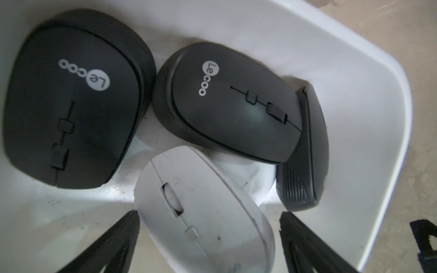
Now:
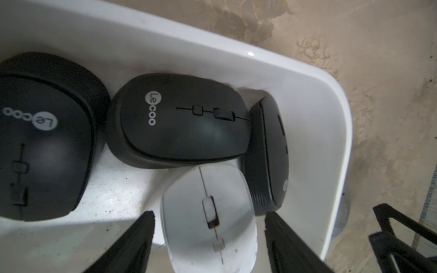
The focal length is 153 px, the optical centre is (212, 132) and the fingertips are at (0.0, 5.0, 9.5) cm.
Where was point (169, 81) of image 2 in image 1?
[228, 55]
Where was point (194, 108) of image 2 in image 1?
[249, 94]
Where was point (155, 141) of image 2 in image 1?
[199, 114]
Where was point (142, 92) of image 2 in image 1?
[200, 59]
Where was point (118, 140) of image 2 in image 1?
[164, 101]
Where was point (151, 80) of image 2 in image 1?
[210, 49]
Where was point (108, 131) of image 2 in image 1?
[156, 96]
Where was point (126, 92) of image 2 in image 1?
[184, 55]
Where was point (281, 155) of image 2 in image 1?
[323, 149]
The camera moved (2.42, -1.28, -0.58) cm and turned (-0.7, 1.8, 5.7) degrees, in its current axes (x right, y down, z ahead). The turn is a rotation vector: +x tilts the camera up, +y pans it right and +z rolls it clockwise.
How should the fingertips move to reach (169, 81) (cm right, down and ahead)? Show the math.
Same point in image 1: (228, 55)
Lens distortion: small
With the camera's turn undone = (228, 55) rotated by (0.7, -1.8, -5.7) degrees = (215, 52)
Disparity in x = 215 - 169 = 46 px
Pixels from centre = 215 - 212 = 3 px
Depth = (focal length × move right - pixels from centre × move ahead) / disparity = (153 × 2.42 - 3 × (-0.58)) / 46 = (370.26 - (-1.74)) / 46 = 372 / 46 = 8.1 cm
Right of the camera ≈ -2.2 cm
Down from the camera ≈ -2.5 cm
Offset = (right, down, depth) - fingertips = (-2.2, -2.5, 8.1) - (0.0, 5.0, 9.5) = (-2.2, -7.5, -1.4) cm
Between the fingers? no
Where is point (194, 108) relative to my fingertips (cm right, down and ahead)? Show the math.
Same point in image 1: (249, 94)
Lens distortion: small
With the camera's turn undone = (249, 94) rotated by (0.7, -1.8, -5.7) degrees = (240, 89)
Disparity in x = 240 - 194 = 46 px
Pixels from centre = 240 - 212 = 28 px
Depth = (focal length × move right - pixels from centre × move ahead) / disparity = (153 × 2.42 - 28 × (-0.58)) / 46 = (370.26 - (-16.24)) / 46 = 386.5 / 46 = 8.4 cm
Right of the camera = (x - centre x) × depth / focal length = (194 - 212) × 8.4 / 153 = -1.0 cm
Down from the camera = (y - centre y) × depth / focal length = (108 - 132) × 8.4 / 153 = -1.3 cm
Offset = (right, down, depth) - fingertips = (-1.0, -1.3, 8.4) - (0.0, 5.0, 9.5) = (-1.0, -6.3, -1.1) cm
Between the fingers? no
